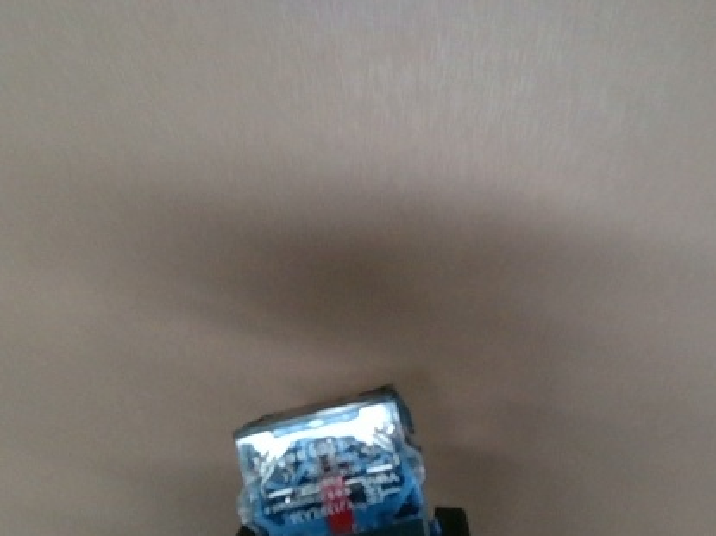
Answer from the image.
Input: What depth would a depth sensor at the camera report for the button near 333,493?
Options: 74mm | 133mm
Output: 133mm
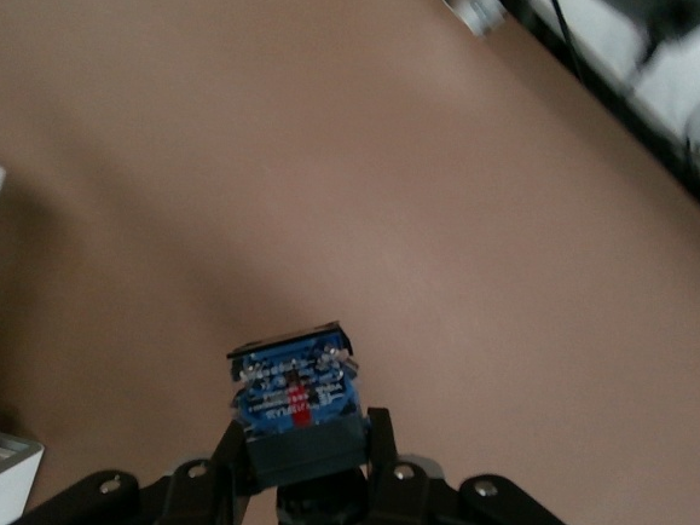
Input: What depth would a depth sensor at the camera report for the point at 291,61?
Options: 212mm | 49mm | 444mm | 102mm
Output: 444mm
